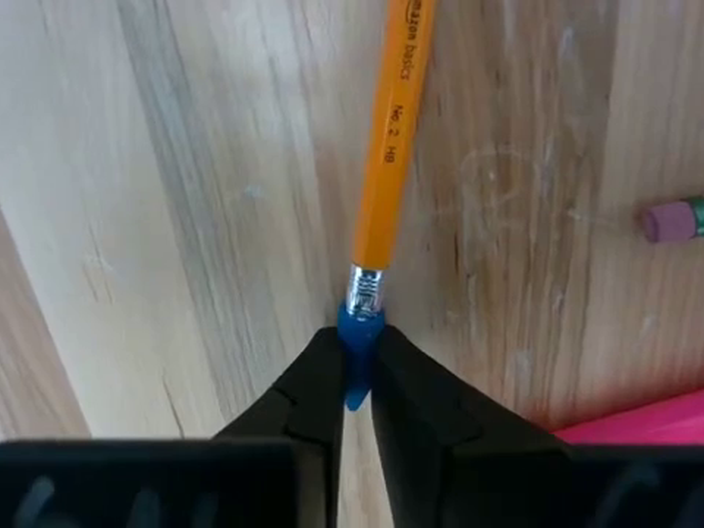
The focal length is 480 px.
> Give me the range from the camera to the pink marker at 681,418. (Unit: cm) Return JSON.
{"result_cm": 10.0}
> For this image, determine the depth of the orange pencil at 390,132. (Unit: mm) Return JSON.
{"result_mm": 83}
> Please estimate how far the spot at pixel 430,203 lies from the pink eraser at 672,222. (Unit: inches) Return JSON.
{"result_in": 1.7}
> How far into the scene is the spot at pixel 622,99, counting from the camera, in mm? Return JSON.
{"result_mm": 83}
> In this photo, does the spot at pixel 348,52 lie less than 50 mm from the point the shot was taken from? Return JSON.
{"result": false}
